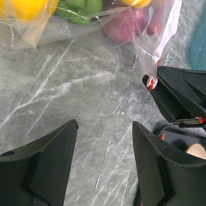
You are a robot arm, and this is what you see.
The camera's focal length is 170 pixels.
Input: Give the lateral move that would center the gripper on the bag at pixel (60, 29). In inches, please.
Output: 2.5 inches left.
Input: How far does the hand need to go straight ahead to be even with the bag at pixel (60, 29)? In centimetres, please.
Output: Around 13.4 centimetres.
